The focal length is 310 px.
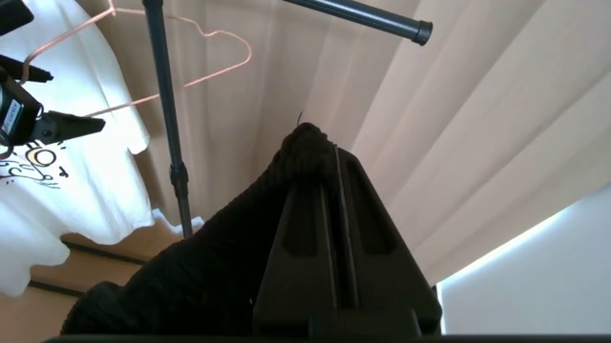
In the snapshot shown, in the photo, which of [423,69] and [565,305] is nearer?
[423,69]

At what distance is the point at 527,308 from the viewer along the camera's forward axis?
91.3cm

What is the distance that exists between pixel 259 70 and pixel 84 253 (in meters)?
1.08

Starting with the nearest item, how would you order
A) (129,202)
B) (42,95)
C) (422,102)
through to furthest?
(42,95), (422,102), (129,202)

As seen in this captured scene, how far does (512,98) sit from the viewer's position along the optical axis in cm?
64.5

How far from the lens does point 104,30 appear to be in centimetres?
63.7

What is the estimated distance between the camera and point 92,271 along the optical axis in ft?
3.91

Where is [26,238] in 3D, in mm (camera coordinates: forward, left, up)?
(733, 653, -162)

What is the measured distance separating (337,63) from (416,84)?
17.4 centimetres

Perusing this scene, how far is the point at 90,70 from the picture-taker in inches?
23.10

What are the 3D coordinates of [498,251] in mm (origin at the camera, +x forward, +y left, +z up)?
(1088, -692, -284)

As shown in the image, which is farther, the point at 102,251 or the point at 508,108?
the point at 102,251

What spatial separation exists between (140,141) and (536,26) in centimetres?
83.2

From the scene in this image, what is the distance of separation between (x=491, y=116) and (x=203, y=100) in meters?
0.69

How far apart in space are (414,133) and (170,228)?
1.08m

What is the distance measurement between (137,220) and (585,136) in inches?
46.83

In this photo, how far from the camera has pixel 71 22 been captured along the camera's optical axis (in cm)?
52.0

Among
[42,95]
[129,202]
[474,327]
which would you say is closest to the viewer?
[42,95]

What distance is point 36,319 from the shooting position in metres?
1.06

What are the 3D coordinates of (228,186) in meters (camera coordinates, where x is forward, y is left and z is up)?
(1.102, 0.260, -0.055)

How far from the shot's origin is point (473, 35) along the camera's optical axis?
22.24 inches

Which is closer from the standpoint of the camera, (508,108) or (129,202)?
(508,108)

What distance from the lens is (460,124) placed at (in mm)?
720
